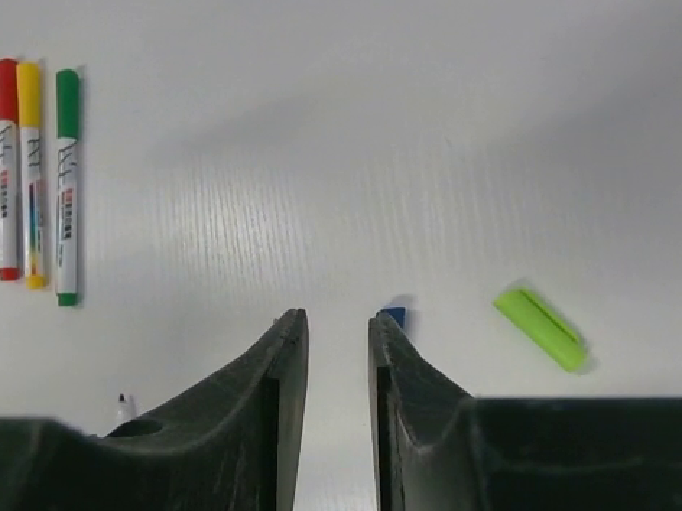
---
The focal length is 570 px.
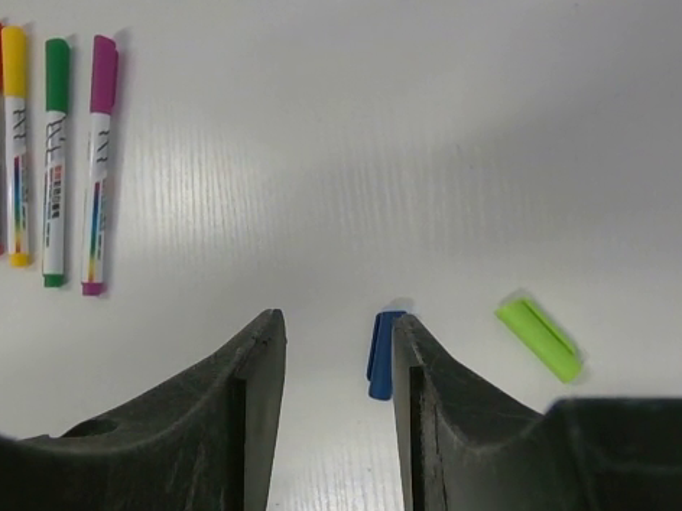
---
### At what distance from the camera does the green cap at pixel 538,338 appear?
Around 0.239 m.

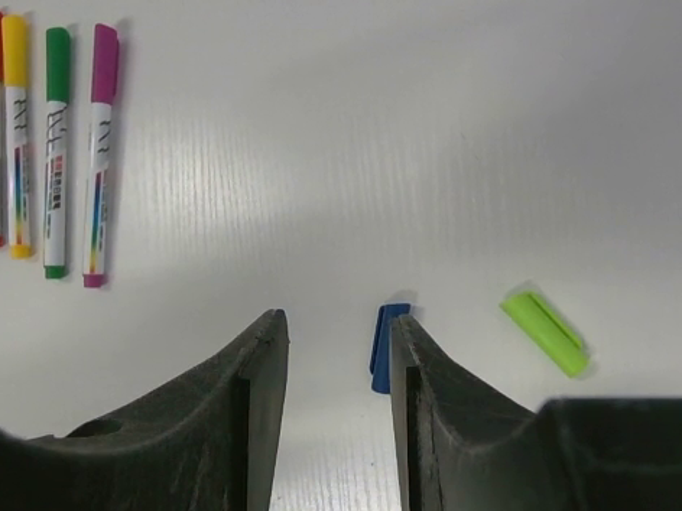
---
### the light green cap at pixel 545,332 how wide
About 0.016 m, judging by the image.

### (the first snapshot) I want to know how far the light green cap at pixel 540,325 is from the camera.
0.233 m.

